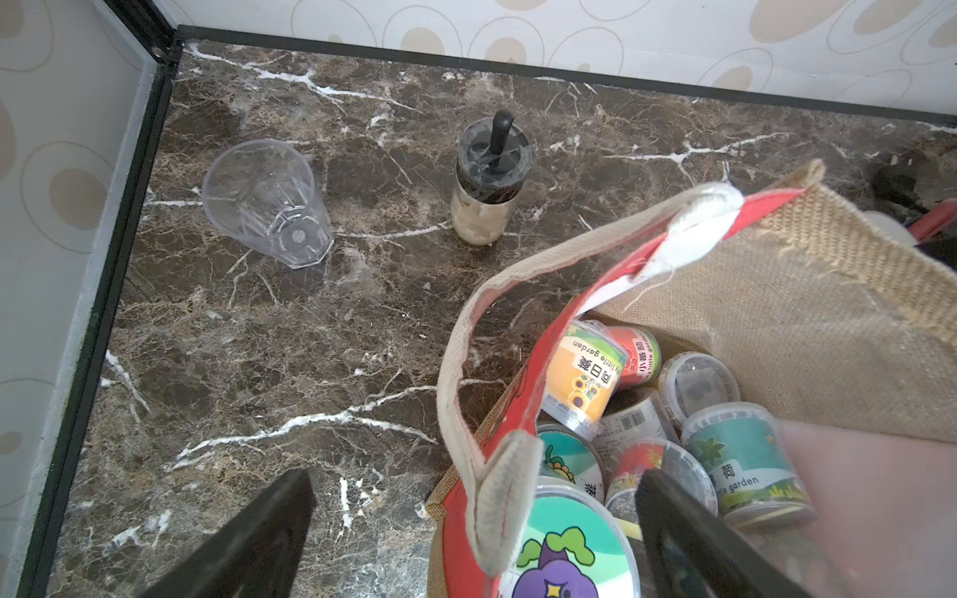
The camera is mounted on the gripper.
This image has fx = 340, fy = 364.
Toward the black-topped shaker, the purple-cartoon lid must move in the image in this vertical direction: up.
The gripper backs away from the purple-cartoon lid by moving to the left.
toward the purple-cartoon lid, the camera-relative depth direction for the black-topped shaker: closer
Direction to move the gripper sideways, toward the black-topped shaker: right.
